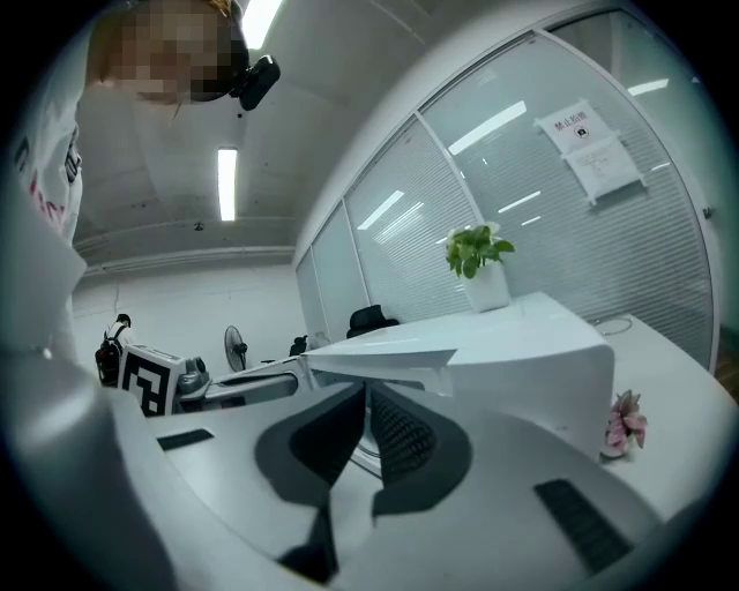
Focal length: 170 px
So how far away from us is pixel (278, 193) in this picture in cm? The depth is 253.4 cm.
distance from camera to pixel (434, 231) in cm? 100.1 cm from the camera.
How far is pixel (484, 201) from me, looking through this camera in cm? 74.9 cm from the camera.
Give me the depth of pixel (342, 247). Give it in cm. Pixel (342, 247) sits about 182.8 cm away.
Depth difference? pixel (385, 219) vs. pixel (443, 333). Give it in cm. Approximately 111.1 cm.
